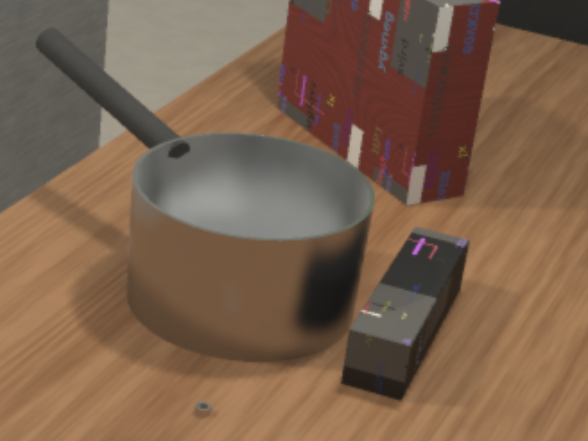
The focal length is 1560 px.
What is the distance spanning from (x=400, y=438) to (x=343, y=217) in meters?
0.206

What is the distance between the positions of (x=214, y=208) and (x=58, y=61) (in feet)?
0.560

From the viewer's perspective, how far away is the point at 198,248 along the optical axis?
1.020 meters

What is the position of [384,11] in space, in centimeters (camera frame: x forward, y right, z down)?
(128.6, 7.4, -17.2)

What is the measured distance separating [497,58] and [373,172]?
36.7 centimetres

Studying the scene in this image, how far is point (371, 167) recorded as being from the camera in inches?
52.55

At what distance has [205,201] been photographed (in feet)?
3.848

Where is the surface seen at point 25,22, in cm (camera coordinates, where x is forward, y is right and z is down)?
(177.8, -30.8, -22.8)

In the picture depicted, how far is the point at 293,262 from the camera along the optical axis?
102.3cm

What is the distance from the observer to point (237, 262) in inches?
40.07

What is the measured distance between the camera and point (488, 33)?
126.1 cm

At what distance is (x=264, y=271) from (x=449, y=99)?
12.50 inches

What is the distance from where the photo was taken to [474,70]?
1.272 metres

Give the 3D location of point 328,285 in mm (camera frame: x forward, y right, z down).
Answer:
(1051, 23, 44)

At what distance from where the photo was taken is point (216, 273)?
1.024 meters

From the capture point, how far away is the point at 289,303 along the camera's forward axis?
3.409 ft
